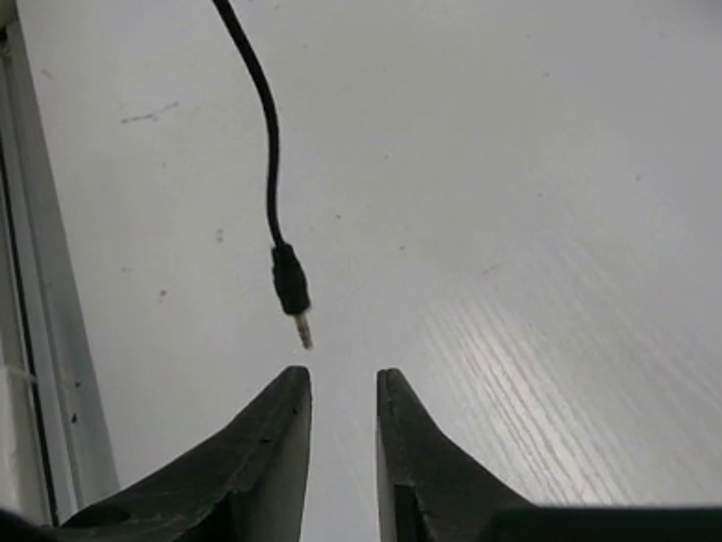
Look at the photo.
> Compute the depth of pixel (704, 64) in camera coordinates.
32.3 cm.
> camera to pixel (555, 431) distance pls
25.9 cm.
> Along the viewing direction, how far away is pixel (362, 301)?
31.9 cm.
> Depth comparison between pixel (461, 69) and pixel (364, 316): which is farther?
Pixel (461, 69).
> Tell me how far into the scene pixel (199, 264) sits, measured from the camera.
36.6 cm.
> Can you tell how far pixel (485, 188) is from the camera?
32.8 cm.
